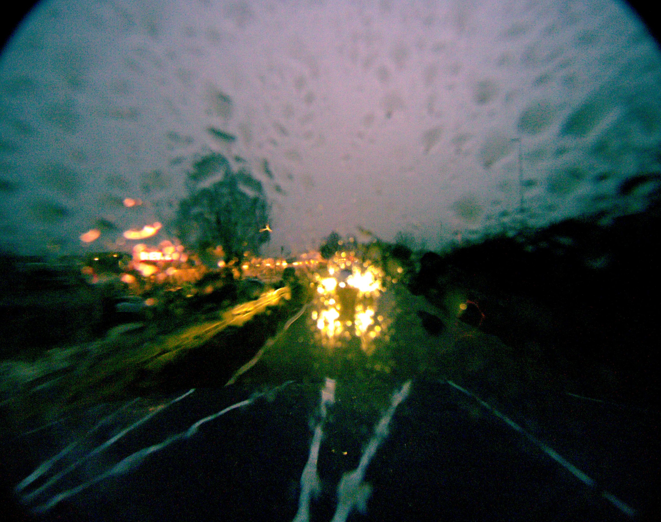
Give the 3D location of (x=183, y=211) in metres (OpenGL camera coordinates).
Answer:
(-6.01, 2.12, -9.44)

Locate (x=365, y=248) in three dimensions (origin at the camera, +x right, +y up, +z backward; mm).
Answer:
(6608, 3042, -45922)

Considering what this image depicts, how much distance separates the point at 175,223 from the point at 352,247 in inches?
1460

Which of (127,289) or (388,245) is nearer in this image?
(127,289)

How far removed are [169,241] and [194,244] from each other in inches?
37.4

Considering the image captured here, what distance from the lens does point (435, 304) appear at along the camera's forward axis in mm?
7760

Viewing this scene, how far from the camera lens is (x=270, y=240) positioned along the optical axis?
398 inches

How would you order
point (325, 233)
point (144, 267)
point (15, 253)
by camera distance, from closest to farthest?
point (325, 233) → point (144, 267) → point (15, 253)

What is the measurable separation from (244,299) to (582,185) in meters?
25.1

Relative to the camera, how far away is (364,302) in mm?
9485

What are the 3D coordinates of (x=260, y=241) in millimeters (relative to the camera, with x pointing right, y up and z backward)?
(-3576, 1105, -11654)

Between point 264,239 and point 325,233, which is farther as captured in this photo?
point 325,233

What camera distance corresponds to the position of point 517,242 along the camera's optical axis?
18.7 m

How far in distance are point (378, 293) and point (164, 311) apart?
15.7m

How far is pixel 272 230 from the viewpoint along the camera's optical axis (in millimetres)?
11773

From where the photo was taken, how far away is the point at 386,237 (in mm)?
67981

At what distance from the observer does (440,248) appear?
41.8 metres

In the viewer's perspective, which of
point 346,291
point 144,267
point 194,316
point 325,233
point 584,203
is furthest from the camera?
point 144,267

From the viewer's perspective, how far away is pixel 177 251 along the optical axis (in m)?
10.6

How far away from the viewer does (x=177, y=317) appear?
16.9 meters

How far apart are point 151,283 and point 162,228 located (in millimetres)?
37415

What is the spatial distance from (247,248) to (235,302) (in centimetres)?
1432

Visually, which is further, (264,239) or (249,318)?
(264,239)
